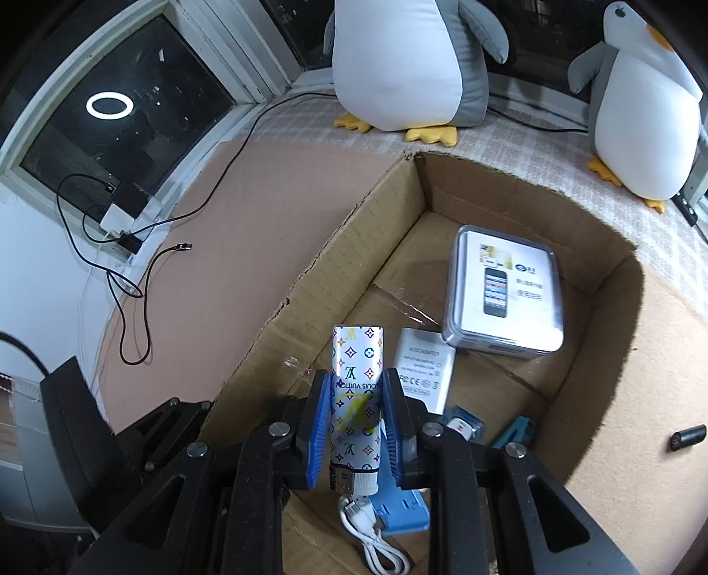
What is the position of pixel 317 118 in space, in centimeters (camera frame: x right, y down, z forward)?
(-5.6, -27.7, 33.0)

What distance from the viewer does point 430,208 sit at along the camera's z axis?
20.5 centimetres

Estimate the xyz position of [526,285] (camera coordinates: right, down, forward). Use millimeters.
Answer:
(96, -12, 133)

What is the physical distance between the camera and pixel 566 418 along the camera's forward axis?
0.106 meters

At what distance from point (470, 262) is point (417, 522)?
15.6 cm

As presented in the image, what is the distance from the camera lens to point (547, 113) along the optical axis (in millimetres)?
205

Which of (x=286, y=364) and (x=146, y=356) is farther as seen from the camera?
(x=146, y=356)

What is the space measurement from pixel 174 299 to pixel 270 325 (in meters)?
0.233

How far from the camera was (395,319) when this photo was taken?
0.619 ft

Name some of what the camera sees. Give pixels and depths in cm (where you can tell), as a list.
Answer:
- short black cylinder (685, 435)
- white cable (375, 544)
- blue clip (512, 433): 13.0 cm
- white packaged case (504, 292): 13.2 cm
- open cardboard box (354, 247): 17.0 cm
- white power bank (355, 397): 11.1 cm

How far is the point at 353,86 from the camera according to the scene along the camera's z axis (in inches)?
8.69

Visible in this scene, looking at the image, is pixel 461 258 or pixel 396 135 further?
pixel 396 135

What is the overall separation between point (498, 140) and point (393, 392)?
0.275 meters

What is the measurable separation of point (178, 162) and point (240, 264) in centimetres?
35.1

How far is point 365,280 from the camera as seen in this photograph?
0.198 m

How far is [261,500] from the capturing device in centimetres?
4.9

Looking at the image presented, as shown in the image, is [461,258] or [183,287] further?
[183,287]

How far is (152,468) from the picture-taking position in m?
0.104
